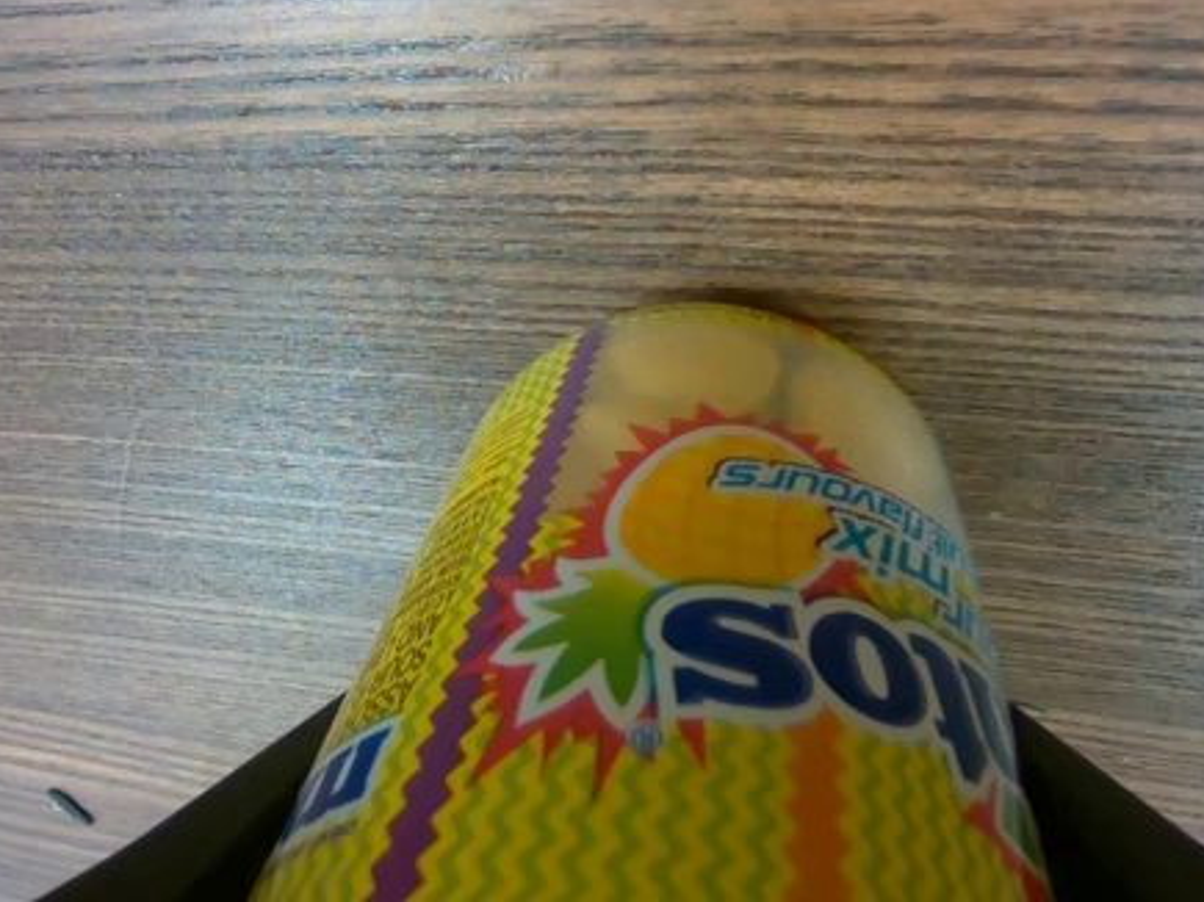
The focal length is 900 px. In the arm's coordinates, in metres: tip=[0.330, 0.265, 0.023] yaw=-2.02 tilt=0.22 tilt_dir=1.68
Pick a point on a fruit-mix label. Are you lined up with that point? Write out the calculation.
Fruit-mix label: at (676, 706)
Going straight down, the gripper lands at: (718, 533)
Gap right in the image ≈ 0.004 m
Gap up in the image ≈ 0.032 m, ignoring height (the point only appears below the landing spot because of the viewpoint)
Image right, in the arm's axes = (cos(yaw), sin(yaw)) = (cos(-2.02), sin(-2.02)) = (-0.434, -0.901)
Image up, in the arm's axes = (-sin(yaw), cos(yaw)) = (0.901, -0.434)
Move = gap right * image right + gap up * image up = 0.004 * (-0.434, -0.901) + 0.032 * (0.901, -0.434) = (0.027, -0.017) m
Target = tip + move = (0.330, 0.265) + (0.027, -0.017) = (0.357, 0.248) m
Distance to move = sqrt(0.027^2 + (-0.017)^2) = 0.032 m
Lined up (within 0.02 m)? 0.032 >= 0.02, so no
